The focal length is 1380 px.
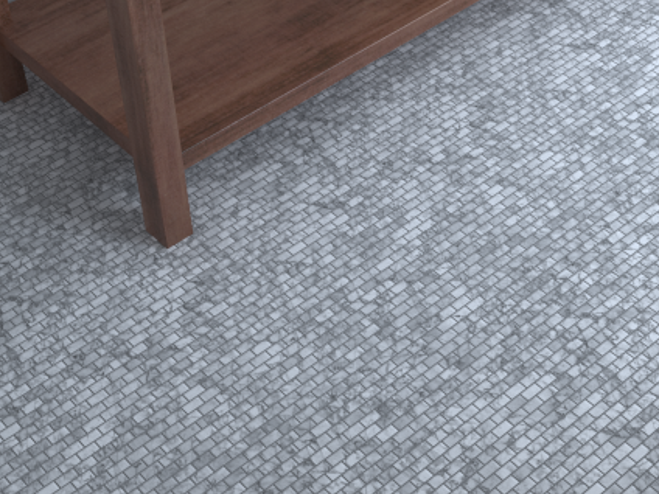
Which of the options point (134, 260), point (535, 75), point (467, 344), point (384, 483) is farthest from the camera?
point (535, 75)

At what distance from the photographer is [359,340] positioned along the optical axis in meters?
2.10

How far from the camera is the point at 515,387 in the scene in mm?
2026

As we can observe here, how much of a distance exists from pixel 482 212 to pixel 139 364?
0.62 meters

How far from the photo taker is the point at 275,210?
230cm

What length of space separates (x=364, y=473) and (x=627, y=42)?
1.09 m

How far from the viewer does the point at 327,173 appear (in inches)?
92.9

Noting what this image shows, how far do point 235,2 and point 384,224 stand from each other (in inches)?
19.9

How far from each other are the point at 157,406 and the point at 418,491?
405 mm

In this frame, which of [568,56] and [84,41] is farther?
[568,56]

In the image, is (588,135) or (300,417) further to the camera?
(588,135)

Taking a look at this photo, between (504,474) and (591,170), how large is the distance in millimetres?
648

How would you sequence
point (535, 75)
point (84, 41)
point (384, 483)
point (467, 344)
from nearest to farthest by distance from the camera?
point (384, 483), point (467, 344), point (84, 41), point (535, 75)

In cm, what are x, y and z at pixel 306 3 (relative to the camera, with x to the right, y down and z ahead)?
(-4, -43, 243)

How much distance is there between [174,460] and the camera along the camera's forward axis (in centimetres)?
196

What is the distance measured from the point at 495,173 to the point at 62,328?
766 millimetres

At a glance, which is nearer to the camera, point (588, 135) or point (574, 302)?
point (574, 302)

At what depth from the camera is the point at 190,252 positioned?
2241 millimetres

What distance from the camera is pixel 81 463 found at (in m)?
1.96

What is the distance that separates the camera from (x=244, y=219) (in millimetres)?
2288

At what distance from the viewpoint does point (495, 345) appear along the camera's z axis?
82.0 inches

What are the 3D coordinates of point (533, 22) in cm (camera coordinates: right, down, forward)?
(39, -43, 264)

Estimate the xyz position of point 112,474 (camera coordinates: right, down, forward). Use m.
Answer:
(-0.30, 0.32, 1.95)
